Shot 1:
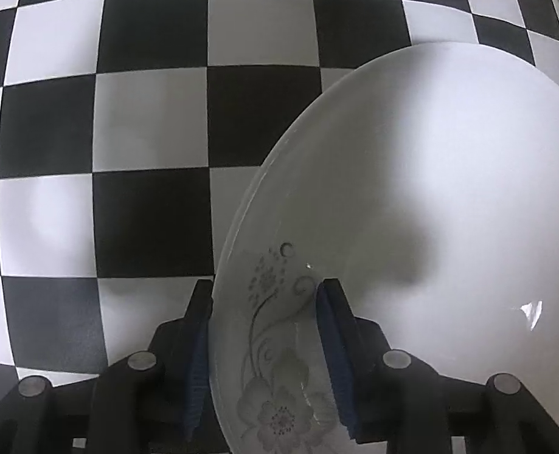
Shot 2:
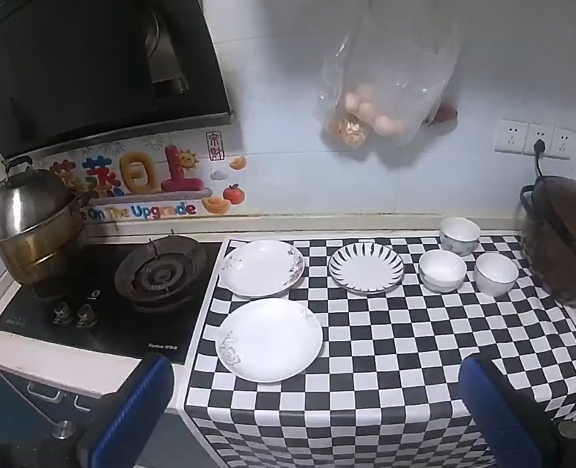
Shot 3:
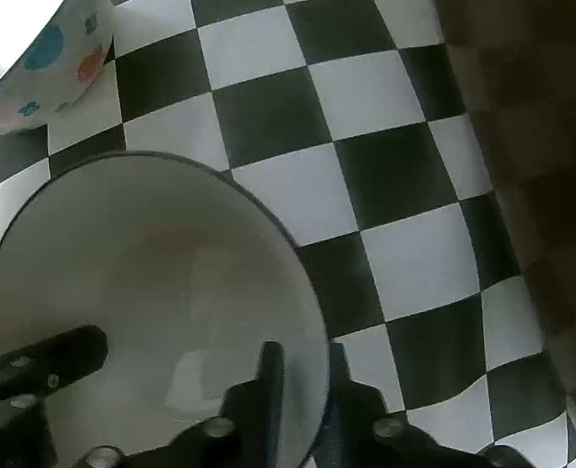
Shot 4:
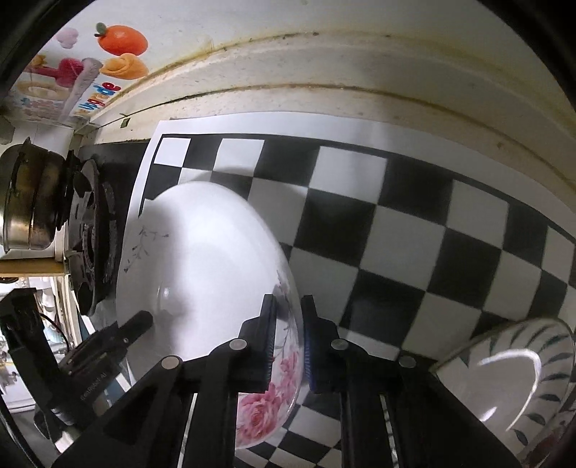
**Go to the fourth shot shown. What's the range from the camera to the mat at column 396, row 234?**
12.2 cm

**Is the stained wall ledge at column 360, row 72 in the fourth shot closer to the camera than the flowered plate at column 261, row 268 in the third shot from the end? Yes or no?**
Yes

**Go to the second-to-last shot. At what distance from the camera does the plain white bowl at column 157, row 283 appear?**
13.6 cm

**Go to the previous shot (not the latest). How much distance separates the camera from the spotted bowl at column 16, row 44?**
9.2 cm

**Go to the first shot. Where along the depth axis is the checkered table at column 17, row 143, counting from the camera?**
11.3 cm

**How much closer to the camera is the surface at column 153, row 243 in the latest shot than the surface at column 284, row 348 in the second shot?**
47.2 cm

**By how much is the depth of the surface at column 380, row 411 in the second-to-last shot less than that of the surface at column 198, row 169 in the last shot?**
10.2 cm

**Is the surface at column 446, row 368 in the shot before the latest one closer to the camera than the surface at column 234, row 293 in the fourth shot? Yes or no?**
Yes

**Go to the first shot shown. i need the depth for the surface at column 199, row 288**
11.4 cm

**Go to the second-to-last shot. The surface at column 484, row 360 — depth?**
13.5 cm

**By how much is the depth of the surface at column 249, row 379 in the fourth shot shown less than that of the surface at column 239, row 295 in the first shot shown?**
5.2 cm

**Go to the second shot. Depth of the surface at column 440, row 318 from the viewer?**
68.0 cm

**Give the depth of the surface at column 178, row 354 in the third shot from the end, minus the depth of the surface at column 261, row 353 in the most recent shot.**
58.5 cm

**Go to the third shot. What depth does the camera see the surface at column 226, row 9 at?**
15.2 cm

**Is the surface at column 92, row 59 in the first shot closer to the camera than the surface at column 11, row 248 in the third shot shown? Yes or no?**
No

